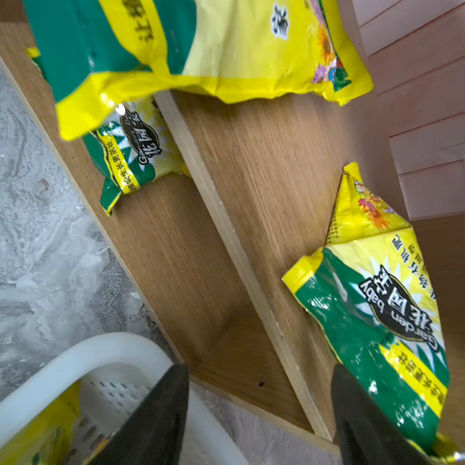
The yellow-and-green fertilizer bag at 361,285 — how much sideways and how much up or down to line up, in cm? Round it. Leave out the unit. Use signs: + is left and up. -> -5, 0
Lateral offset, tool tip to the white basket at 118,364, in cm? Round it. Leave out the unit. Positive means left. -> 8
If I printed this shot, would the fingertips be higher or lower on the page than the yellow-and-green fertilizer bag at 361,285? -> Lower.
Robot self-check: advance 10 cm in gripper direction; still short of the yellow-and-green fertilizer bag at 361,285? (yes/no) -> No.
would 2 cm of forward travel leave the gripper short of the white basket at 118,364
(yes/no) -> Yes.
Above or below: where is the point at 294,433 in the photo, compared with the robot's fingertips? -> Below.
